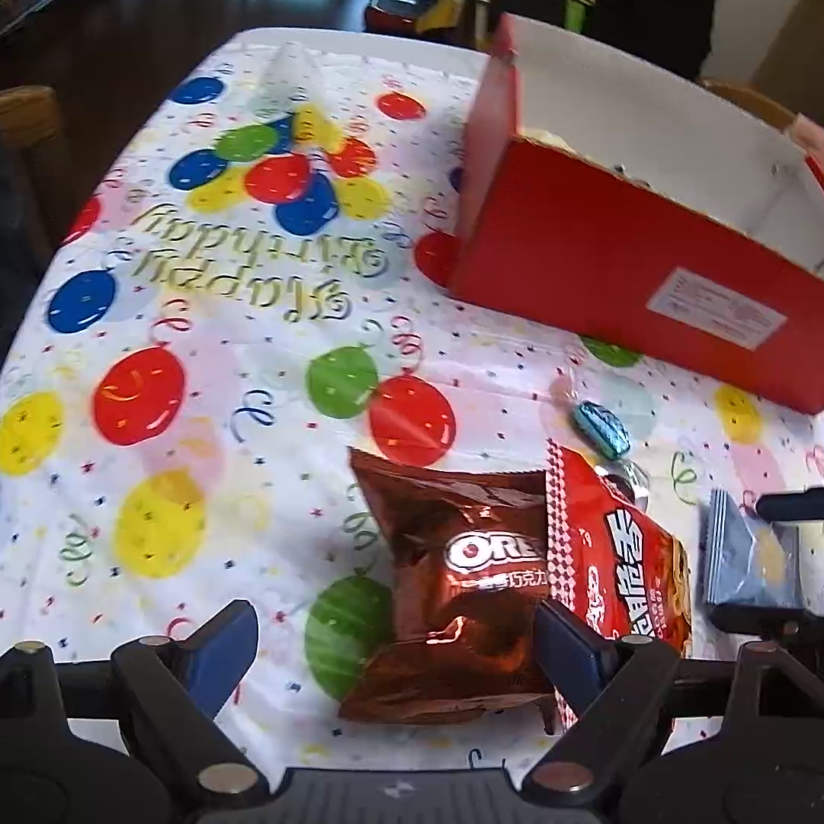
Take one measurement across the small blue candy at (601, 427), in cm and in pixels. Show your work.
Actual size ≈ 3.3 cm
Opposite edges: (581, 402), (623, 454)
Size in the image = √((623 - 581)² + (454 - 402)²) = 67 px
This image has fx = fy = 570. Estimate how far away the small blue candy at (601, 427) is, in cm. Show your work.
Distance = focal length · actual size / size in the image = 570 · 3.3 / 67 = 28.1 cm
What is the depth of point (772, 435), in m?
0.309
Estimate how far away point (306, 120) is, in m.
0.337
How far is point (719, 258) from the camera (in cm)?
23.1
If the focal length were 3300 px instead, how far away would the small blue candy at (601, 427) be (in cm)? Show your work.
Distance = focal length · actual size / size in the image = 3300 · 3.3 / 67 = 162.5 cm
